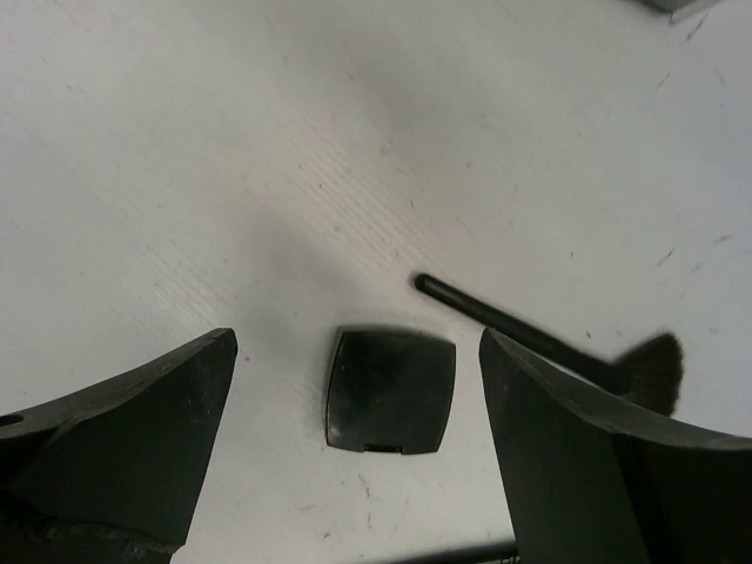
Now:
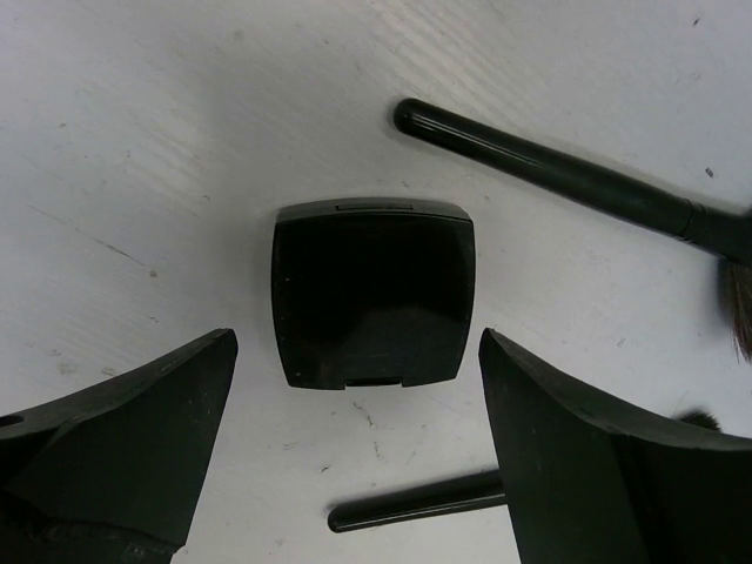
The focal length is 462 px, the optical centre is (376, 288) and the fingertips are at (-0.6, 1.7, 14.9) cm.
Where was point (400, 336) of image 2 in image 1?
[405, 414]
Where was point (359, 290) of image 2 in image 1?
[385, 379]
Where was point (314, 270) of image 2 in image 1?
[360, 363]
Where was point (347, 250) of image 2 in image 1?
[382, 353]
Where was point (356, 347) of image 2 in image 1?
[376, 419]
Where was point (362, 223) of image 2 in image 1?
[394, 338]
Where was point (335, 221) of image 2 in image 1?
[378, 335]
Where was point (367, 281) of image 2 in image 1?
[391, 374]
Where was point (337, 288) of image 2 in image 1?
[372, 376]
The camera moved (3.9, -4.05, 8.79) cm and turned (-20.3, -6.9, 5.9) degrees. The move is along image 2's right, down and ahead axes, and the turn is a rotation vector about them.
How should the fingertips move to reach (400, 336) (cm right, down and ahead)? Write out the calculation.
In image 1: (405, 414)
Lens distortion: small
With the camera's turn undone = (405, 414) rotated by (20.3, 6.9, -5.9) degrees = (465, 241)
Shift in y = 241 - 336 = -95 px
Pixels from centre = 241 - 288 = -47 px
Depth = (focal length * move down - pixels from centre * move ahead) / shift = (462 * (-4.05) - (-47) * 8.79) / (-95) = (-1871.1 - (-413.13)) / (-95) = -1457.97 / (-95) = 15.3 cm
Right of the camera = (x - centre x) * depth / focal length = (400 - 376) * 15.3 / 462 = 0.8 cm
Down from the camera = (y - centre y) * depth / focal length = (336 - 288) * 15.3 / 462 = 1.6 cm
From the fingertips = (right, down, depth) - fingertips = (0.8, 1.6, 15.3) - (-0.6, 1.7, 14.9) = (1.4, -0.1, 0.4) cm
Between the fingers? yes
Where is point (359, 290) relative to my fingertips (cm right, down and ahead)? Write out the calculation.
In image 1: (385, 379)
Lens distortion: small
With the camera's turn undone = (385, 379) rotated by (20.3, 6.9, -5.9) degrees = (442, 209)
Shift in x = 442 - 359 = 83 px
Pixels from centre = 442 - 376 = 66 px
Depth = (focal length * move right - pixels from centre * move ahead) / shift = (462 * 3.9 - 66 * 8.79) / 83 = (1801.8 - 580.14) / 83 = 1221.66 / 83 = 14.7 cm
Right of the camera = (x - centre x) * depth / focal length = (359 - 376) * 14.7 / 462 = -0.5 cm
Down from the camera = (y - centre y) * depth / focal length = (290 - 288) * 14.7 / 462 = 0.1 cm
From the fingertips = (right, down, depth) - fingertips = (-0.5, 0.1, 14.7) - (-0.6, 1.7, 14.9) = (0.1, -1.6, -0.2) cm
Between the fingers? maybe
